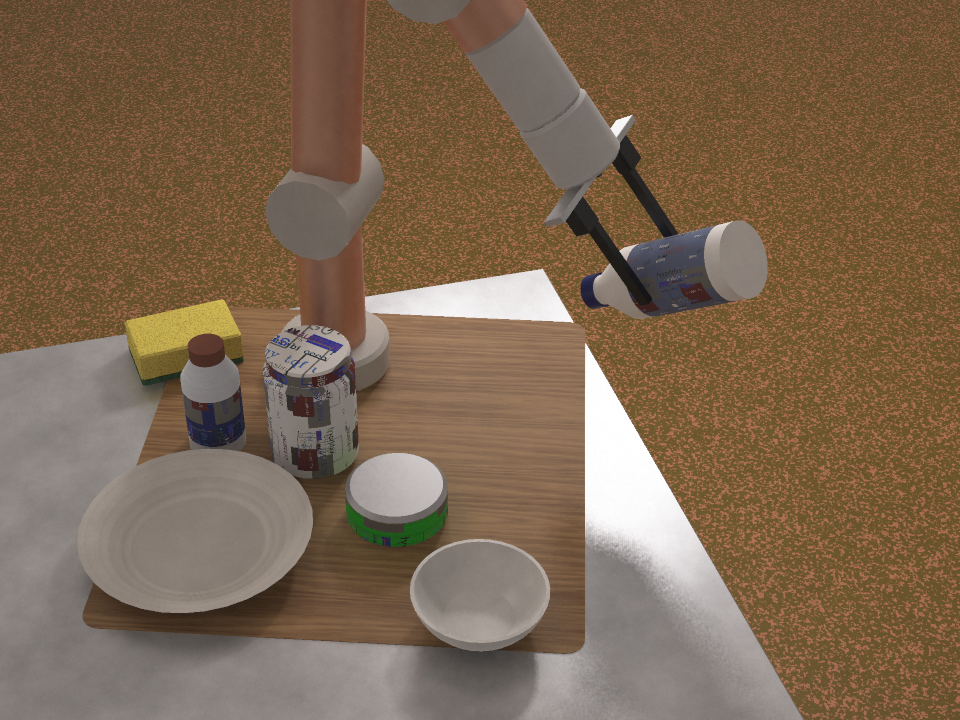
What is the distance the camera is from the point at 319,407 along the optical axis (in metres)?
1.196

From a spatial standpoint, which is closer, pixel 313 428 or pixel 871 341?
pixel 313 428

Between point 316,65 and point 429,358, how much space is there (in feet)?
1.114

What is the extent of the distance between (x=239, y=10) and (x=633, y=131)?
40.88 inches

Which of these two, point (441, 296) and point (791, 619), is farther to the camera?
point (791, 619)

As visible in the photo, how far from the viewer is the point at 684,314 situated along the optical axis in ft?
8.105

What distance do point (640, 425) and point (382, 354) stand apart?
0.963m

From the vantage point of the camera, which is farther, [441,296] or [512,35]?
[441,296]

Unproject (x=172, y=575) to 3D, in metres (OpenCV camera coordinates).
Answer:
(-0.244, 0.171, 1.154)

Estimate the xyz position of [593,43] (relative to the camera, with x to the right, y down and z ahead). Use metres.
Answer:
(0.257, -0.717, 3.289)

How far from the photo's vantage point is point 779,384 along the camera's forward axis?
2.324 metres

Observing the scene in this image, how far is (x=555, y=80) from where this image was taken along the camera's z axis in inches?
43.47

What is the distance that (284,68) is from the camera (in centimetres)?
317.0

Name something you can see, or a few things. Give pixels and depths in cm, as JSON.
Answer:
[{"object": "can", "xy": [396, 500], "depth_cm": 118.1}, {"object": "bottle", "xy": [685, 272], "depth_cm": 115.4}]

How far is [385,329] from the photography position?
1366 mm

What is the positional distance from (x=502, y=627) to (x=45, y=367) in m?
0.534

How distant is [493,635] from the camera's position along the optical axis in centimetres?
111.0

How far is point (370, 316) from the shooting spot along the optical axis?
4.527 ft
